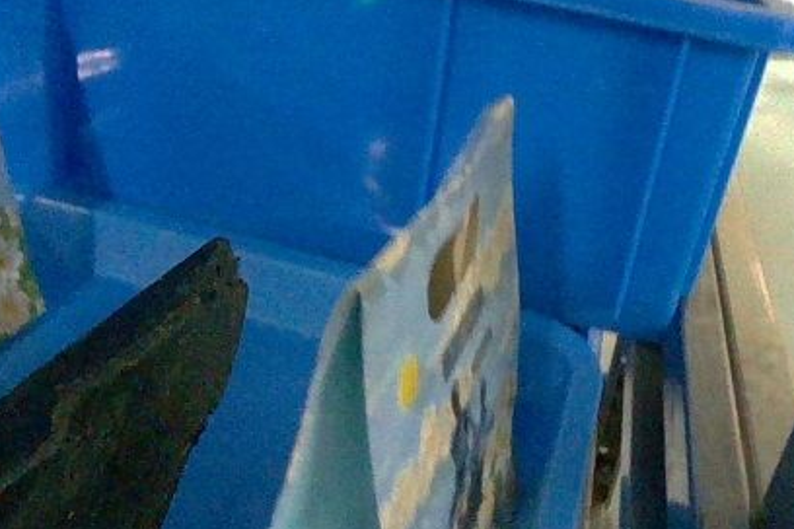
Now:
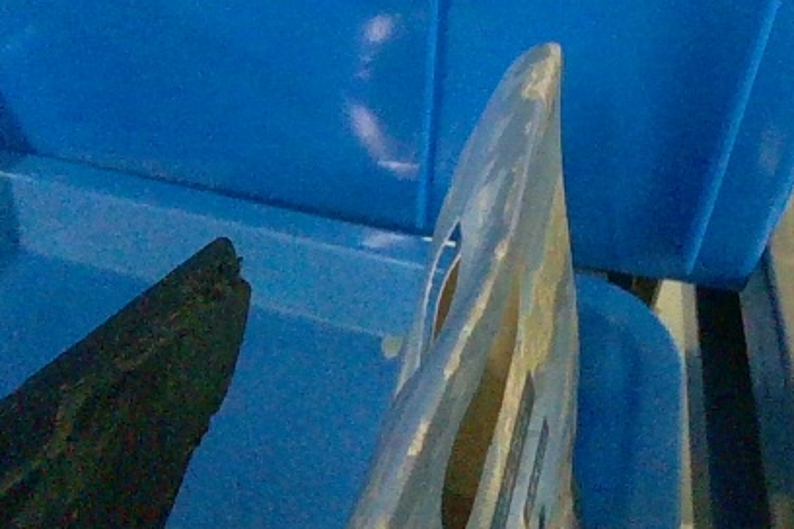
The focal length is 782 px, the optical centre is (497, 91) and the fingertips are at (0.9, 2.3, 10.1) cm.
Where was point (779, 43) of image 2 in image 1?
[679, 136]
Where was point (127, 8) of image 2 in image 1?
[208, 87]
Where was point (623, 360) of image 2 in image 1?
[560, 371]
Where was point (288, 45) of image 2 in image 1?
[326, 121]
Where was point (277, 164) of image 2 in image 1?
[307, 215]
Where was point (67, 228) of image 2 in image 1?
[132, 259]
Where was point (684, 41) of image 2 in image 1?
[612, 133]
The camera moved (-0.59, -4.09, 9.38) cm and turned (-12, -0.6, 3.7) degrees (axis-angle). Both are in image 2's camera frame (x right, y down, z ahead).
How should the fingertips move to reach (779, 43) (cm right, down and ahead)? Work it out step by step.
Same point in image 1: (679, 136)
Lens distortion: small
With the camera's turn undone = (679, 136) rotated by (12, 0.6, -3.7) degrees = (687, -41)
Disparity in x = 687 - 779 = -92 px
Pixels from centre = 687 - 497 = 190 px
Depth = (focal length * move right - pixels from centre * move ahead) / disparity = (782 * (-0.59) - 190 * 9.38) / (-92) = (-461.38 - 1782.2) / (-92) = -2243.58 / (-92) = 24.4 cm
Right of the camera = (x - centre x) * depth / focal length = (779 - 497) * 24.4 / 782 = 8.8 cm
Down from the camera = (y - centre y) * depth / focal length = (43 - 91) * 24.4 / 782 = -1.5 cm
From the fingertips = (right, down, depth) - fingertips = (8.8, -1.5, 24.4) - (0.9, 2.3, 10.1) = (7.9, -3.8, 14.3) cm
Between the fingers? no
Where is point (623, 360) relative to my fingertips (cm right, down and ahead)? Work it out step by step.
Same point in image 1: (560, 371)
Lens distortion: small
With the camera's turn undone = (560, 371) rotated by (12, 0.6, -3.7) degrees = (577, 192)
Disparity in y = 192 - 360 = -168 px
Pixels from centre = 192 - 91 = 101 px
Depth = (focal length * move down - pixels from centre * move ahead) / disparity = (782 * (-4.09) - 101 * 9.38) / (-168) = (-3198.38 - 947.38) / (-168) = -4145.76 / (-168) = 24.7 cm
Right of the camera = (x - centre x) * depth / focal length = (623 - 497) * 24.7 / 782 = 4.0 cm
Down from the camera = (y - centre y) * depth / focal length = (360 - 91) * 24.7 / 782 = 8.5 cm
From the fingertips = (right, down, depth) - fingertips = (4.0, 8.5, 24.7) - (0.9, 2.3, 10.1) = (3.1, 6.2, 14.6) cm
Between the fingers? no
